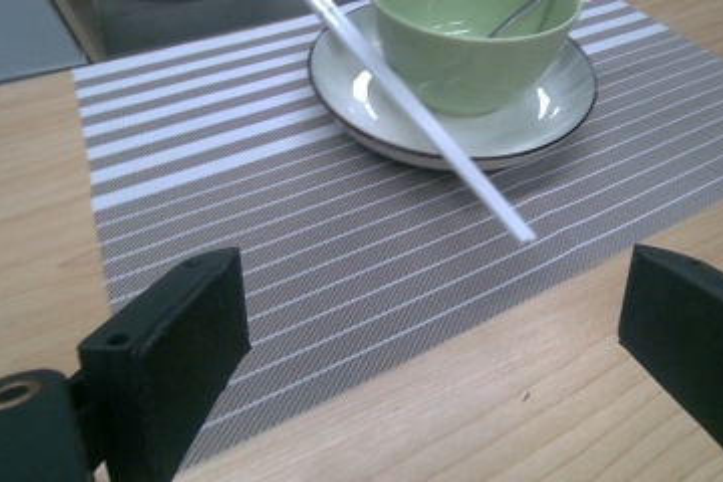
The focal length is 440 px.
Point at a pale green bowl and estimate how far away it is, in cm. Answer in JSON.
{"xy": [466, 71], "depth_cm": 23.0}
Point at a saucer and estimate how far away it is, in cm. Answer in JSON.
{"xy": [499, 135], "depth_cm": 27.0}
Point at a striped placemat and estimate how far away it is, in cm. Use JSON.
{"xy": [386, 266], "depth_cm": 22.1}
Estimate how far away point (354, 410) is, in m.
0.180
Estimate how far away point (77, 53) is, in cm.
117.4
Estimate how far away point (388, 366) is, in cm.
19.1
